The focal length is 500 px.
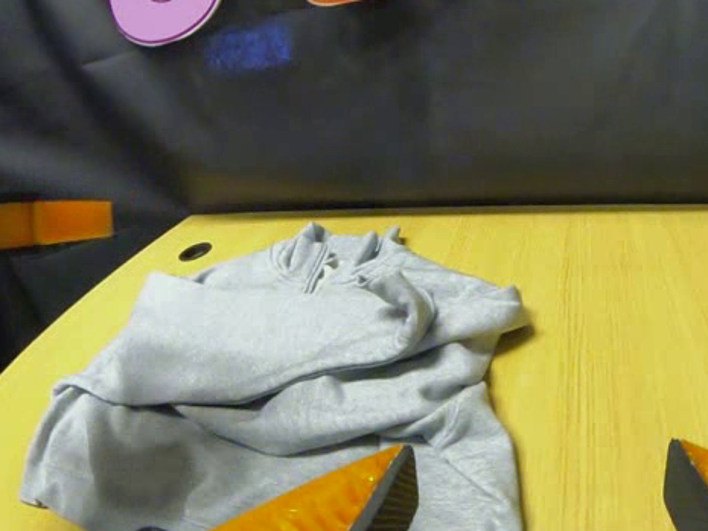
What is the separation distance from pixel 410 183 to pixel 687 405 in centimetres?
48.0

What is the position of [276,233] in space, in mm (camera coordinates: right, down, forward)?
(-119, -52, 732)

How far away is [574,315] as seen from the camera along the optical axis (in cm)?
40.2

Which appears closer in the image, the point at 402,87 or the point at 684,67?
the point at 684,67

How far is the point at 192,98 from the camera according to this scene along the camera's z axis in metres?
0.688

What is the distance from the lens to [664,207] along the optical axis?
52.6cm

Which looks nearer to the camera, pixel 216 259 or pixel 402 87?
pixel 402 87

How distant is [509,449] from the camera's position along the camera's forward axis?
0.931 feet

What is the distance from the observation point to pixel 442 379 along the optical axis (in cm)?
32.8

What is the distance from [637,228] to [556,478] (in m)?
0.378

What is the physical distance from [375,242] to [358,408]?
0.283 m

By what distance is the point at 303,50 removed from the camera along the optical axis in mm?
597

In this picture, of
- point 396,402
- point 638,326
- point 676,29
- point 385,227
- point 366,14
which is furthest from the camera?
point 385,227

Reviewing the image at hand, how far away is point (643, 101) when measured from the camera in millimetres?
468

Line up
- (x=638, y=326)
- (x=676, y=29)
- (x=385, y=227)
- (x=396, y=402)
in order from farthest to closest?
(x=385, y=227) → (x=676, y=29) → (x=638, y=326) → (x=396, y=402)

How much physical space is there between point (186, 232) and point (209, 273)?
0.839ft

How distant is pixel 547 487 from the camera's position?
0.262 metres

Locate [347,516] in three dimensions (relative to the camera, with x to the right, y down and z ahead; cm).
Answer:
(-0.8, 7.0, 11.0)

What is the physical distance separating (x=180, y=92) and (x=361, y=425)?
24.47 inches

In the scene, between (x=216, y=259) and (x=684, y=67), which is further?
(x=216, y=259)

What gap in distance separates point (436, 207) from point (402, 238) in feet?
0.304

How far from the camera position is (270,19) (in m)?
0.582

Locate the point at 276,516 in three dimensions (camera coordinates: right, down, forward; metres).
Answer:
(-0.027, 0.071, 0.112)
